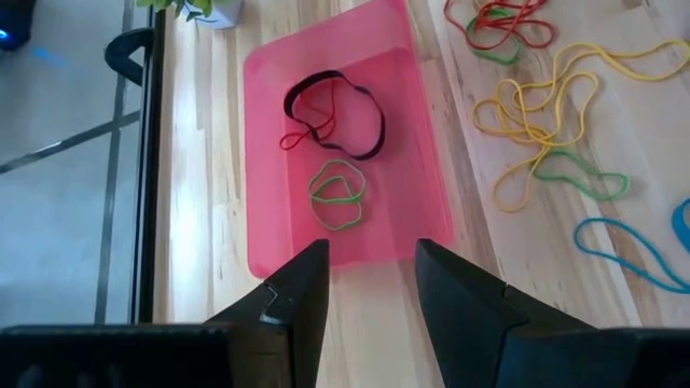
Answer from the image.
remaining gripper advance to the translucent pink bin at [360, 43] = 334 millimetres
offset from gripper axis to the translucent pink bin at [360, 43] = right: 4 millimetres / up: 85 millimetres
